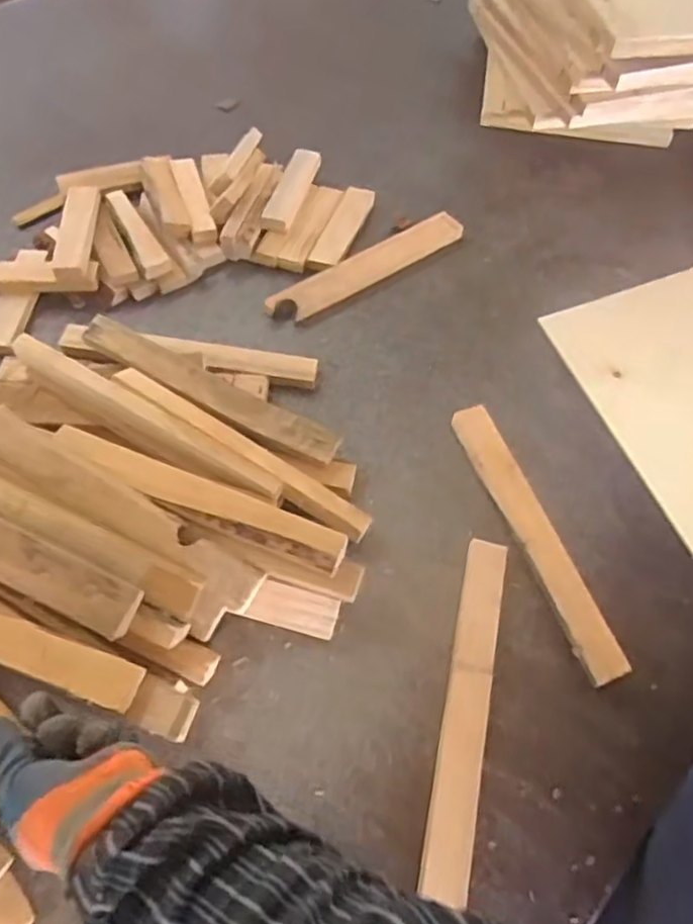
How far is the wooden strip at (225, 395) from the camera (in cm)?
71.3
